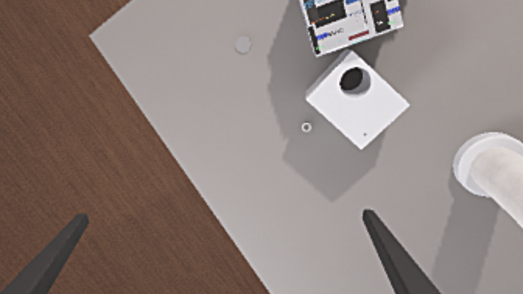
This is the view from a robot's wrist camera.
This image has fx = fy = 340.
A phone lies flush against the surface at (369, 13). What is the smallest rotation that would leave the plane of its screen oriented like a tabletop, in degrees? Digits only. 0
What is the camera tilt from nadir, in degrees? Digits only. 19
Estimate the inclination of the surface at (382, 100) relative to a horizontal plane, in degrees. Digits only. 0
